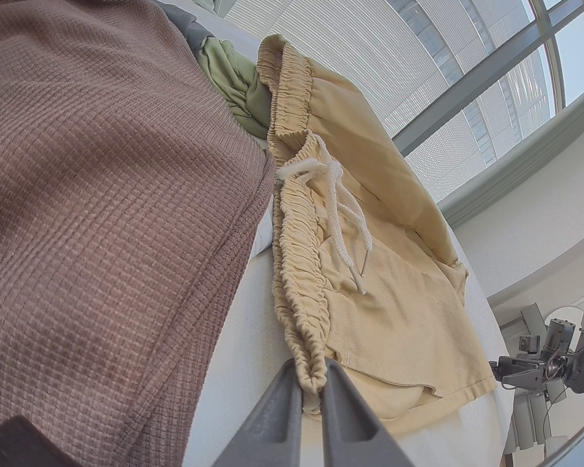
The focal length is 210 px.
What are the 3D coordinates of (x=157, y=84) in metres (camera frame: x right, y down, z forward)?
(-0.063, -0.070, 0.079)

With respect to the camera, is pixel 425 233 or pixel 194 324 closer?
pixel 194 324

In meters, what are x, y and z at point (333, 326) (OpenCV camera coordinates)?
(0.020, 0.045, 0.096)

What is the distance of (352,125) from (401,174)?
7.2 cm

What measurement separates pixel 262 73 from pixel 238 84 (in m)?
0.028

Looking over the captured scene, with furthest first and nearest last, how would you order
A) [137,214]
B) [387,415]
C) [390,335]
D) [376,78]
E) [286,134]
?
[376,78] > [286,134] > [390,335] > [387,415] > [137,214]

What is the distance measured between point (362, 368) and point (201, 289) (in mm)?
88

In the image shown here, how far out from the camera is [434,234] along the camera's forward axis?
10.55 inches

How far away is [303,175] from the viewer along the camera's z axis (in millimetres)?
153

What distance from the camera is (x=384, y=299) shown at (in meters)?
0.156

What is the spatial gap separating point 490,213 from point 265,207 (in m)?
2.397

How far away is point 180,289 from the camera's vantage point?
5.8 cm

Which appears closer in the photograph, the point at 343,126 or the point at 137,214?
the point at 137,214

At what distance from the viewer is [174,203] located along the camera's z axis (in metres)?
0.065

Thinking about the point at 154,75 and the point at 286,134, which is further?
the point at 286,134

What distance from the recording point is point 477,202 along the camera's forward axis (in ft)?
5.063

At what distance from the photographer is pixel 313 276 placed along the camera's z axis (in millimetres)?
101

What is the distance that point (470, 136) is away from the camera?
122.4 centimetres

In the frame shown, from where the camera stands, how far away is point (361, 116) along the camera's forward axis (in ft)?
0.586

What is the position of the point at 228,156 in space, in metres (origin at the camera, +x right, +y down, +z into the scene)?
(-0.028, -0.033, 0.089)

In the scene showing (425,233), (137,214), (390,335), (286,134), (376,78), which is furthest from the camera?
(376,78)

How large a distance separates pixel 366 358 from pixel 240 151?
4.95 inches

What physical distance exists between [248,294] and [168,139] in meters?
0.071
